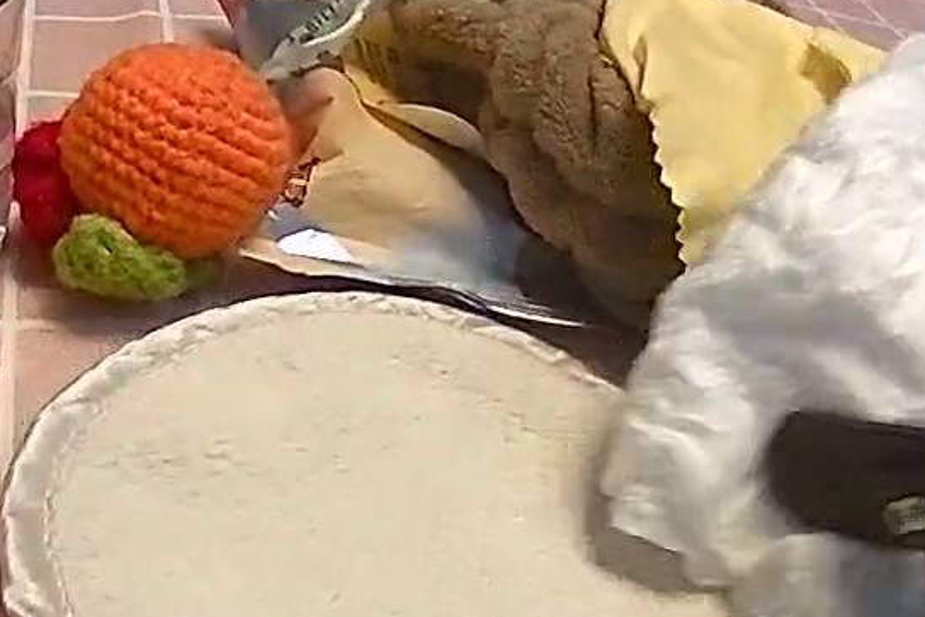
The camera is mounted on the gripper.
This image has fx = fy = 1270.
Quick check: is the orange crochet ball more than 91 mm wide? Yes or no?
no
Horizontally in the photo, is the path from the yellow cloth near x=725, y=73 to the orange crochet ball to the right or to the left?
left
